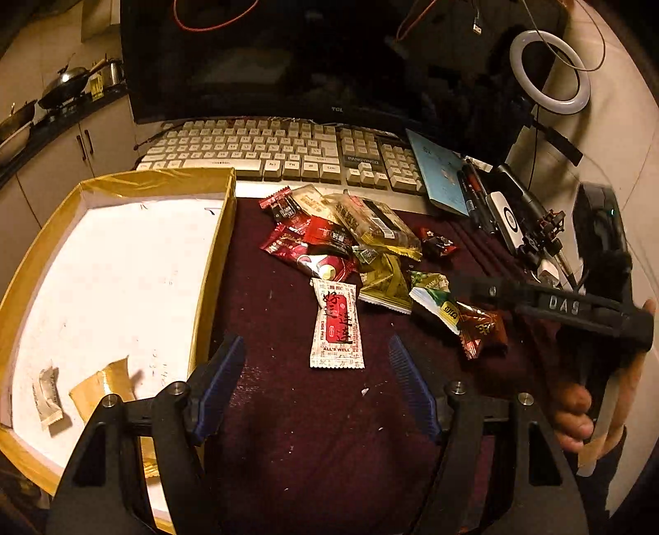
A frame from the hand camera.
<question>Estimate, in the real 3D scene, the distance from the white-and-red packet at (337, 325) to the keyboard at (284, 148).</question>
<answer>That's roughly 0.246 m.</answer>
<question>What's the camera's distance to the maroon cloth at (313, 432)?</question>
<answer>It's 0.139 m away.</answer>
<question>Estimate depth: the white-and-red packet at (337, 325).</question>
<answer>It's roughly 0.190 m from the lens.</answer>
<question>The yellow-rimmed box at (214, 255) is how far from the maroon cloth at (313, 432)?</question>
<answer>0.140 m or so.</answer>
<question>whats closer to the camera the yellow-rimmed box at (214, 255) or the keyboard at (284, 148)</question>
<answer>That would be the yellow-rimmed box.</answer>
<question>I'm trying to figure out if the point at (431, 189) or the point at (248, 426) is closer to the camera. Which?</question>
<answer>The point at (248, 426) is in front.</answer>
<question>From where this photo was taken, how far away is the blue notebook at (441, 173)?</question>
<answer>0.329 m or so.</answer>
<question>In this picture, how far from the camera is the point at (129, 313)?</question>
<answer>I'd estimate 0.164 m.</answer>
